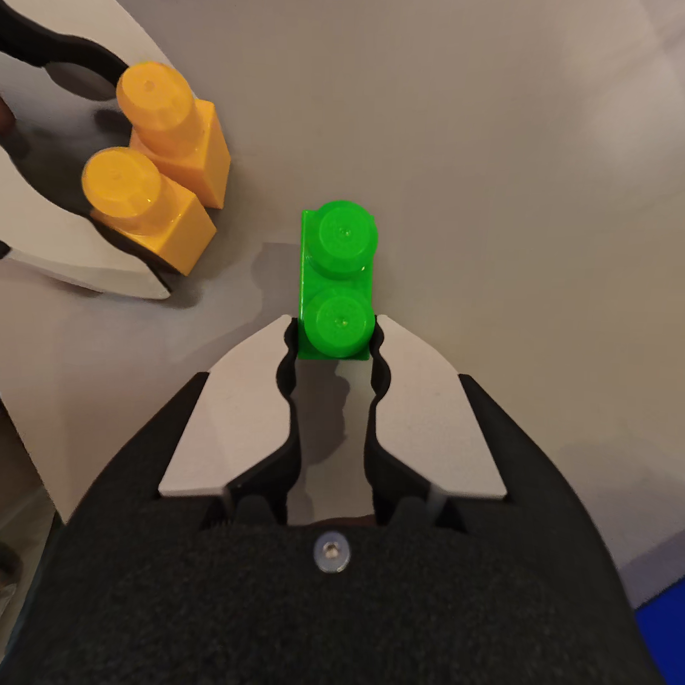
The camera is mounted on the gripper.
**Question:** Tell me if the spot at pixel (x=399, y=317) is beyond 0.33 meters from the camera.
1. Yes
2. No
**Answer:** 2.

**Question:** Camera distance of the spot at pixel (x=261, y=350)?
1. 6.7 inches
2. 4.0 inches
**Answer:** 2.

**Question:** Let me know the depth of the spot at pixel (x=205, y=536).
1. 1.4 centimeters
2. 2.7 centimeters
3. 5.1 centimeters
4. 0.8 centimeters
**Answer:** 3.

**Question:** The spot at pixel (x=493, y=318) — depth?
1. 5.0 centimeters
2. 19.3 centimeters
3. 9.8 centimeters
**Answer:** 2.

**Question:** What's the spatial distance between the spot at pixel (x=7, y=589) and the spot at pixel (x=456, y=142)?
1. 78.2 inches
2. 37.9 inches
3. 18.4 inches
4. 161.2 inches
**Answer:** 3.

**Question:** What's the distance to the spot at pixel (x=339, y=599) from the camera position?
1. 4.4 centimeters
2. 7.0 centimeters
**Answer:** 1.

